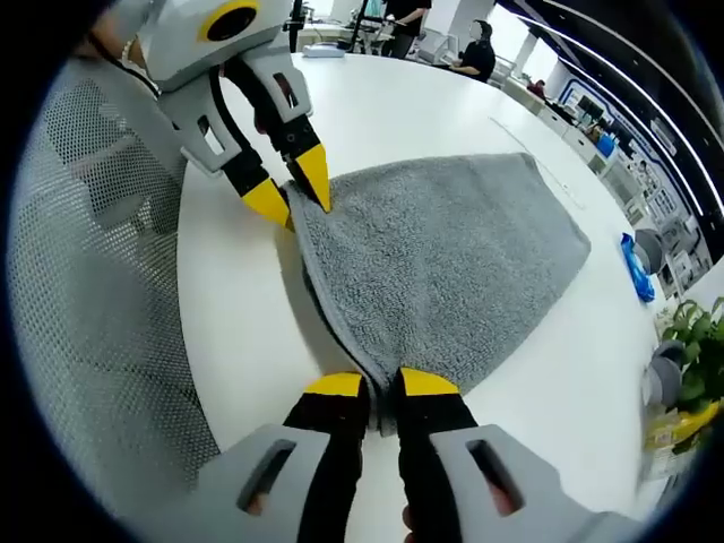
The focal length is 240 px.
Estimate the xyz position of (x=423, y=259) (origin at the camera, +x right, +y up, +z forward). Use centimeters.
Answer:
(3.3, 0.3, 15.8)

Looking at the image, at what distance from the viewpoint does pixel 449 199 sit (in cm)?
19.7

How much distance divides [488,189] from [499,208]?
0.026 meters

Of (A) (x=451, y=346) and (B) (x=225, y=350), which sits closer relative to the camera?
(B) (x=225, y=350)

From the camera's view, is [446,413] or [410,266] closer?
[446,413]

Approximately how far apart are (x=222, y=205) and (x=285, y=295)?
9.5 cm

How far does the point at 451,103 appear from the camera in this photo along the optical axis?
0.406 metres

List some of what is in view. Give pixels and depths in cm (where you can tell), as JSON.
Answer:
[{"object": "towel", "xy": [451, 261], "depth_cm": 16.2}, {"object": "grey mesh chair", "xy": [103, 283]}]

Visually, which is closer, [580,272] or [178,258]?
[178,258]

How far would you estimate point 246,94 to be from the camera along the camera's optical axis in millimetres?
112

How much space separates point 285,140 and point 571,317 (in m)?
0.295

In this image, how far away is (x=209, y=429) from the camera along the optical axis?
0.084 meters

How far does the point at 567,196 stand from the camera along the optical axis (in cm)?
33.2

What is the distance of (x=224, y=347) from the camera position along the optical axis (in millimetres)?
109

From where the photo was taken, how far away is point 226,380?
0.329 ft

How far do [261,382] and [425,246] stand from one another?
0.136 meters

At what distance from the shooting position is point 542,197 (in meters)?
0.256

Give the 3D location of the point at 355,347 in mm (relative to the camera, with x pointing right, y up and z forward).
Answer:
(-10, -43, 116)
